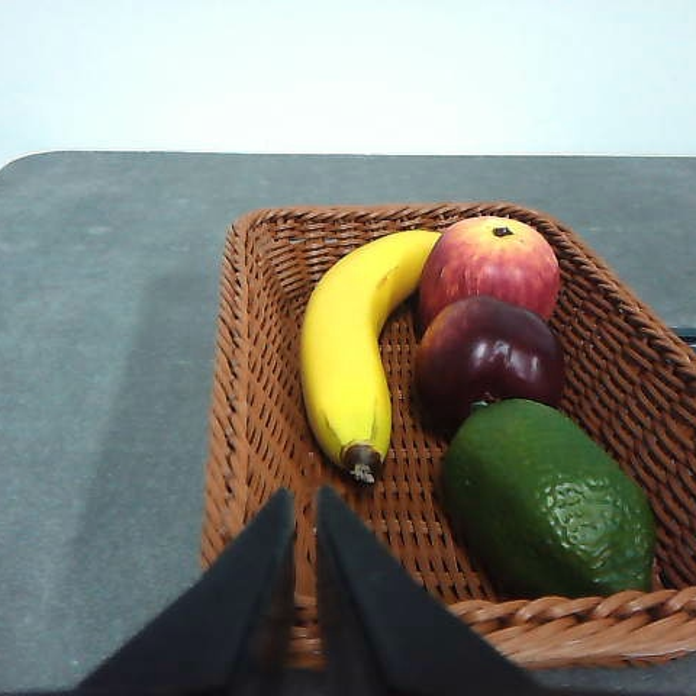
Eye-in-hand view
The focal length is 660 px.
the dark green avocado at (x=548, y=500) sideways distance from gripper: Right: 7.7cm.
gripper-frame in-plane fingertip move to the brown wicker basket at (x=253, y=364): Left: 2.2cm / down: 2.9cm.
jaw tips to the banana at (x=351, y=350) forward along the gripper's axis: 17.5cm.
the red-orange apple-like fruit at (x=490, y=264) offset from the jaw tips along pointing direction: 20.8cm.
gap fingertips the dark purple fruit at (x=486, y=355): 17.3cm.
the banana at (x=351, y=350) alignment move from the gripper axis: Right: 2.0cm / down: 3.4cm.
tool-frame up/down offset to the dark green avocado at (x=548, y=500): Down: 4.9cm.
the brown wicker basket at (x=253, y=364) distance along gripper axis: 14.5cm.
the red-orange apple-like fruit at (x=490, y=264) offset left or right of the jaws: Right: 8.9cm.
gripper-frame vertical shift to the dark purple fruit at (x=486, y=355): Down: 2.9cm.
